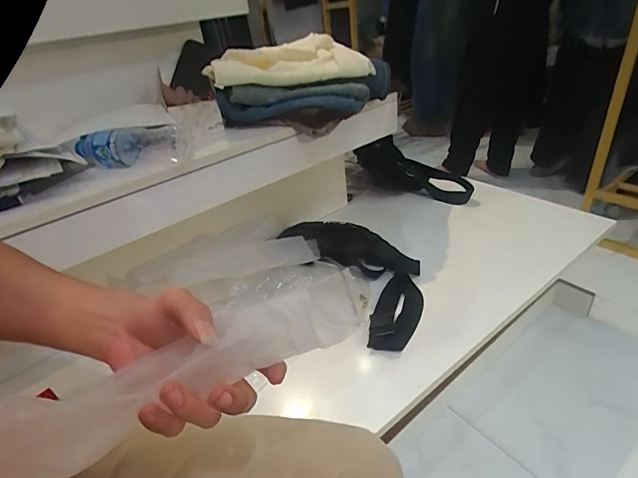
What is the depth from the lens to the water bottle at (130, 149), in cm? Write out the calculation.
Edges: (74, 150), (177, 144)
True size across the view ≈ 17.6 cm
Size in the image = sqrt((177 - 74)^2 + (150 - 144)^2) = 103 px
Focal length ≈ 390 px
Depth = focal length * true size / size in the image = 390 * 17.6 / 103 = 66.6 cm
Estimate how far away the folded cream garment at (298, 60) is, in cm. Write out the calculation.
Edges: (202, 74), (361, 53)
True size across the view ≈ 37.3 cm
Size in the image = sqrt((361 - 202)^2 + (74 - 53)^2) = 160 px
Depth = focal length * true size / size in the image = 390 * 37.3 / 160 = 90.9 cm
